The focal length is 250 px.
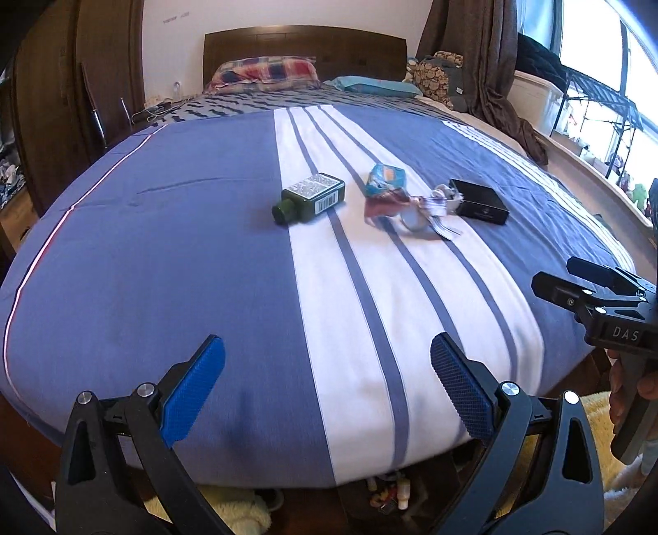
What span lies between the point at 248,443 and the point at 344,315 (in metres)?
0.107

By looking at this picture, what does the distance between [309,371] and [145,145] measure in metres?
0.691

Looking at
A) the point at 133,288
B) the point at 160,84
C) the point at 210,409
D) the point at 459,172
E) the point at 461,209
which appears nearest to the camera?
the point at 210,409

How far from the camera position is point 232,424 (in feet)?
0.394

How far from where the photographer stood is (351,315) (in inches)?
6.80

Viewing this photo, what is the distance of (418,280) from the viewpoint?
0.197m

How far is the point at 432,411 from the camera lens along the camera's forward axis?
0.446ft

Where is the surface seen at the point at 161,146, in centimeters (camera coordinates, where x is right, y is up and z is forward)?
(-40.0, 28.3, 45.4)

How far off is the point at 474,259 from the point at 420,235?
60 millimetres

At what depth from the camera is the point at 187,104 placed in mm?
981

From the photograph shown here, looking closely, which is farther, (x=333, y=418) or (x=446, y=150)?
(x=446, y=150)

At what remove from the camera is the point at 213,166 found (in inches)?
13.78

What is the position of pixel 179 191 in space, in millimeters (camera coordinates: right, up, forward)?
(-205, 101, 292)

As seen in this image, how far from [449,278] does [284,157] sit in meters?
0.310

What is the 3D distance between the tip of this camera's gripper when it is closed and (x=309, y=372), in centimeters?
3.5

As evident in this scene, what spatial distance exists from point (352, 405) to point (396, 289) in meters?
0.094

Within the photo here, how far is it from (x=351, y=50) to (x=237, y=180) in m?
1.757

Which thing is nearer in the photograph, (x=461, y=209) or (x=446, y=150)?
(x=461, y=209)

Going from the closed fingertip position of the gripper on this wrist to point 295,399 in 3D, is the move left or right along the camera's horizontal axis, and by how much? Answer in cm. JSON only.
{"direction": "left", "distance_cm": 2.0}

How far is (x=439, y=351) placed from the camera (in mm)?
101

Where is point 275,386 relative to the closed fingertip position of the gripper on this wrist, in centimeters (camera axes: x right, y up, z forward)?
(-3.2, -3.7, 0.6)

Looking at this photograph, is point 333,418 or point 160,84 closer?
point 333,418

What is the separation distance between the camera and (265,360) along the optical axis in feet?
0.480

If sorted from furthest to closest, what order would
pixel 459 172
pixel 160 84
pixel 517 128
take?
pixel 160 84
pixel 517 128
pixel 459 172

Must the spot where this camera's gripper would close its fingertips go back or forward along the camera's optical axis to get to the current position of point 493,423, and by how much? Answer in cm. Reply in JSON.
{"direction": "back", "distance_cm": 7.8}

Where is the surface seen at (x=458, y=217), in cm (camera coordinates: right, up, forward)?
(15.2, 5.7, 27.0)

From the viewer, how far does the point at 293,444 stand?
0.122 metres
